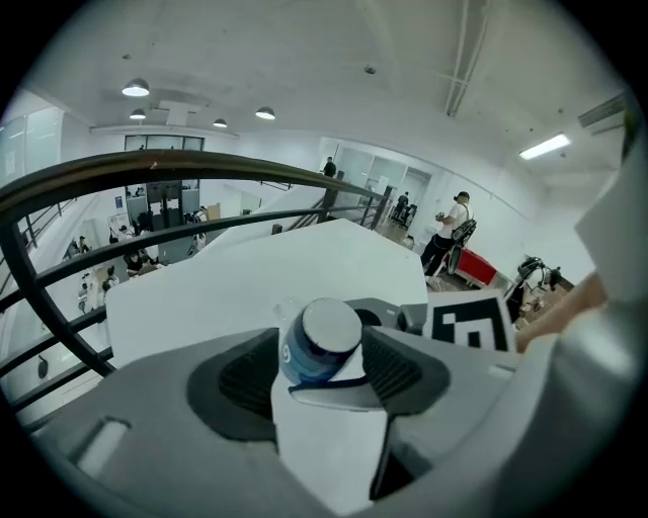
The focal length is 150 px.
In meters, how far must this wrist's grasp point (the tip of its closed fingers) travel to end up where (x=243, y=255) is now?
0.382

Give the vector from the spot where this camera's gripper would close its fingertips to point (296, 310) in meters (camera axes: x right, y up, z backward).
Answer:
(-0.066, -0.058, -0.198)

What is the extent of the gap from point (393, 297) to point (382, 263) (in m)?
0.226

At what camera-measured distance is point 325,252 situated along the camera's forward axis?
0.577 m

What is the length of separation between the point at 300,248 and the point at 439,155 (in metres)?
4.442

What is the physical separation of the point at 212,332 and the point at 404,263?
80.9 cm

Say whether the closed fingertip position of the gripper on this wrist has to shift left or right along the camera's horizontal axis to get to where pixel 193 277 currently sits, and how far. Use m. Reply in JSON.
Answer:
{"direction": "left", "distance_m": 0.295}

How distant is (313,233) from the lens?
27.83 inches

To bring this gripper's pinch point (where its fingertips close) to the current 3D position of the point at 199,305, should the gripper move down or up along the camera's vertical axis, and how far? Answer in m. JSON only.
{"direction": "down", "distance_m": 0.037}

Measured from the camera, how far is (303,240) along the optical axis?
610 millimetres

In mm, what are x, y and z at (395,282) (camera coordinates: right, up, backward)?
(266, -96, -535)

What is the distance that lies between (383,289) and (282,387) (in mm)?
397

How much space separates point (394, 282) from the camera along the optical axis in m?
0.534

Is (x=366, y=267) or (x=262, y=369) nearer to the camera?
(x=262, y=369)

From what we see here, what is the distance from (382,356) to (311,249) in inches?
19.84

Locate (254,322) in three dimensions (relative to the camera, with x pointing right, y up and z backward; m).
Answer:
(-0.125, -0.118, -0.251)

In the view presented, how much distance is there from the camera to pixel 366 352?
0.087 m

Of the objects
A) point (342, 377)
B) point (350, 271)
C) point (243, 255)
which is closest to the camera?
point (342, 377)

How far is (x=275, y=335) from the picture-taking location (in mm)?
86

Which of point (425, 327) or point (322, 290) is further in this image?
point (322, 290)

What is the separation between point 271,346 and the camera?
8.1cm

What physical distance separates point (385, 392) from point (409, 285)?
57.2 centimetres

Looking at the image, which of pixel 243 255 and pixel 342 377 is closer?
pixel 342 377

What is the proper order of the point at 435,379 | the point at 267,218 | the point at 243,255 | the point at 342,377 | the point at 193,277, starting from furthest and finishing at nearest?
the point at 267,218
the point at 243,255
the point at 193,277
the point at 342,377
the point at 435,379

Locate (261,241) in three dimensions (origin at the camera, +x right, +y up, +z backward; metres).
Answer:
(-0.214, 0.054, -0.504)

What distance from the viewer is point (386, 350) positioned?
0.067 meters

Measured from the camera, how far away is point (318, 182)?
84.3 centimetres
